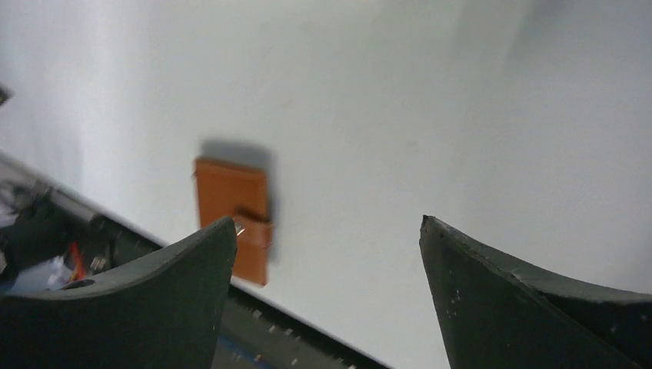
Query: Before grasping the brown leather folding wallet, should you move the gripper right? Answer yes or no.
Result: No
